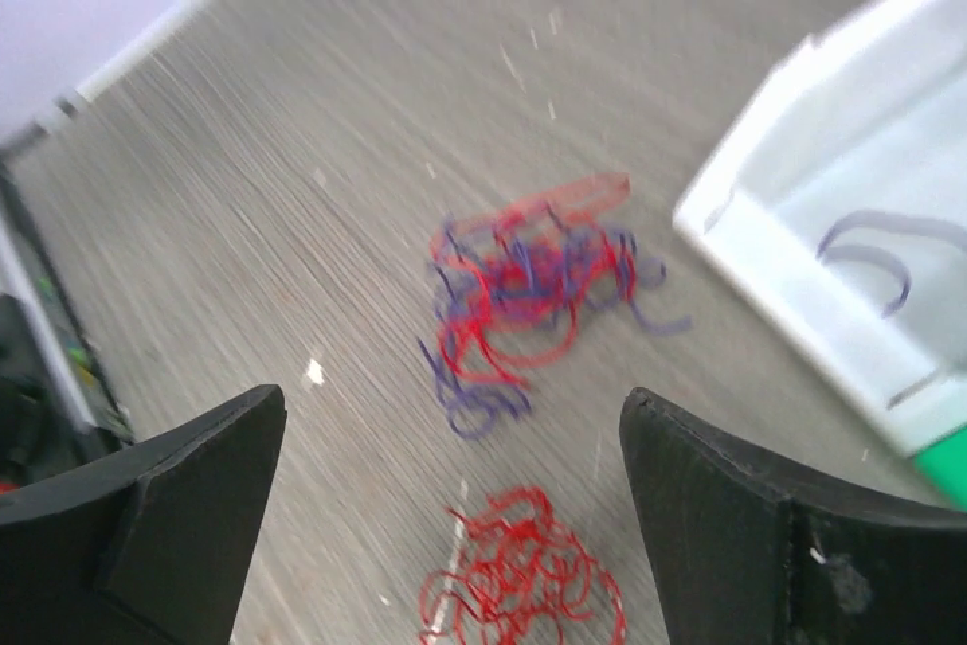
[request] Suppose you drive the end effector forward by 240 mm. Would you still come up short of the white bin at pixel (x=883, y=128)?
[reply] No.
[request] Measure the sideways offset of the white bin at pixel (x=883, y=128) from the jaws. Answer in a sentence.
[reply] For the fingers to line up with the white bin at pixel (x=883, y=128), the hand should shift 0.194 m right.
